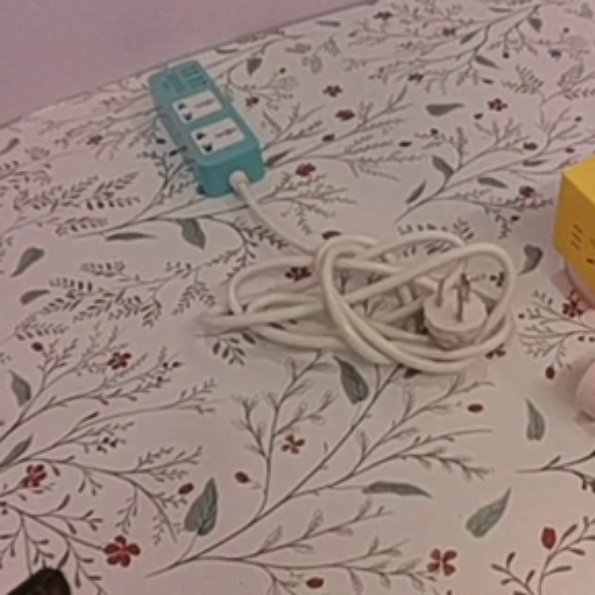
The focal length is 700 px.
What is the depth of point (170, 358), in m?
0.413
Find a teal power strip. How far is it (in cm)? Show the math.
Pixel: (213, 137)
Opposite edges: (178, 144), (235, 109)
Size in the image = sqrt((235 - 178)^2 + (144 - 109)^2) = 67 px
True size: about 5.2 cm
Distance = focal length * true size / size in the image = 700 * 5.2 / 67 = 54.3 cm
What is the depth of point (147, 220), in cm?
50.0
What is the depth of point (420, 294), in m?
0.414
